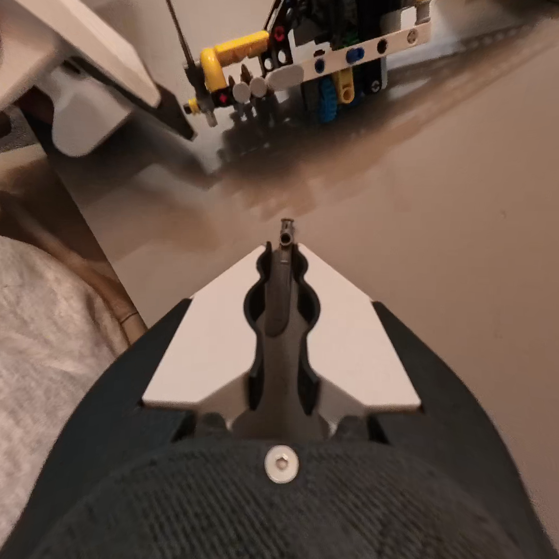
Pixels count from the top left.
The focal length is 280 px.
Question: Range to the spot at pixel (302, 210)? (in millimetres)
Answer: Roughly 159 mm.

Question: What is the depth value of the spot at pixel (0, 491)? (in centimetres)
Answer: Looks like 10 cm.

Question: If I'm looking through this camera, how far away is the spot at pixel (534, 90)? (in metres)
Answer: I'd say 0.16 m.

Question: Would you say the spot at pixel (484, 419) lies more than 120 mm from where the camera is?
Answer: No.

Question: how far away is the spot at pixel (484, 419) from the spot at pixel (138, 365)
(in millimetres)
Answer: Best guess: 82 mm.

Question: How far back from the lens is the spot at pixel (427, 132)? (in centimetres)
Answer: About 16 cm from the camera.

